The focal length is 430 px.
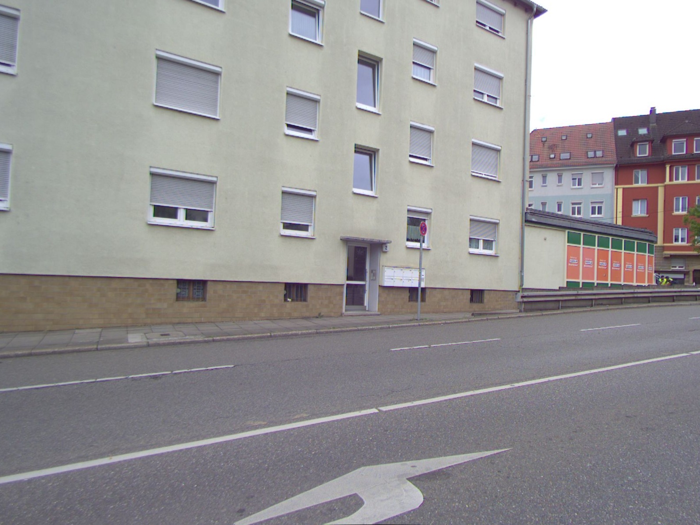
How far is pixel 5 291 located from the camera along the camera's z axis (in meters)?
10.0

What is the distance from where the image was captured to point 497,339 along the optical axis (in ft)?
29.6

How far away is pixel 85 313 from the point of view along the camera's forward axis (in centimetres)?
1067

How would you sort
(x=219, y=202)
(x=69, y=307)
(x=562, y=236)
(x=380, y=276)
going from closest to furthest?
(x=69, y=307) → (x=219, y=202) → (x=380, y=276) → (x=562, y=236)

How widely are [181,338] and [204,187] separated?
4.33 meters

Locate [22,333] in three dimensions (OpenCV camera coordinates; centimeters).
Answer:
(-696, 146, 967)

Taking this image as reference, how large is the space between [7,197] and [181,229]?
3538 millimetres

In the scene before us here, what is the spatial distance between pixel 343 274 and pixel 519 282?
8.11m

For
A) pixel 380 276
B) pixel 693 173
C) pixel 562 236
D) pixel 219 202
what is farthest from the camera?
pixel 693 173

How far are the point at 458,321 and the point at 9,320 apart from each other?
11.0 metres

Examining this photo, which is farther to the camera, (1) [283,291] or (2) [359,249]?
(2) [359,249]

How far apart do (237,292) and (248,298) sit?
0.38m

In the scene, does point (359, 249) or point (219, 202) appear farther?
point (359, 249)

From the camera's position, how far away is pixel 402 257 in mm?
14979

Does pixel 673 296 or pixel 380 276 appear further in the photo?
pixel 673 296

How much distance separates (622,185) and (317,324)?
50.5 meters

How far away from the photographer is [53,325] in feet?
34.0

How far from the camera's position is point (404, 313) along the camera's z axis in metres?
13.8

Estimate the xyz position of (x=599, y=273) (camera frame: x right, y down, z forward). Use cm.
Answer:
(1230, 52, 2045)

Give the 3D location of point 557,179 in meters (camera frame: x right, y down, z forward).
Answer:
(25.56, -9.87, 51.50)

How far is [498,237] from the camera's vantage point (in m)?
17.2

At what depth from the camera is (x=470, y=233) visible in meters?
16.7

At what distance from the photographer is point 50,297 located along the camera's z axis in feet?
34.0
